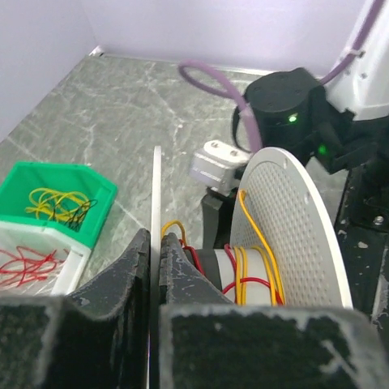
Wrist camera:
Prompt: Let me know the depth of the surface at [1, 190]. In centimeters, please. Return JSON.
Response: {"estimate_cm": 55.6}

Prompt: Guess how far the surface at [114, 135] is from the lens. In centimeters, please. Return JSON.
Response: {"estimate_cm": 71.8}

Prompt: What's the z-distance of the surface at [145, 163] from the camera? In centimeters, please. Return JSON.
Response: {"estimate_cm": 65.4}

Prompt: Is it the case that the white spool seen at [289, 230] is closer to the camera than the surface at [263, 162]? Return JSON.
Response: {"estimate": true}

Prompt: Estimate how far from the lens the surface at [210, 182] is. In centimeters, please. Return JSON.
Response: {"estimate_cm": 30.4}

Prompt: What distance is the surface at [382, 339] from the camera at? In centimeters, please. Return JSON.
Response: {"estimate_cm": 41.7}

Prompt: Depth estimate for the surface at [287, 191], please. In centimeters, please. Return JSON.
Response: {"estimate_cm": 17.1}

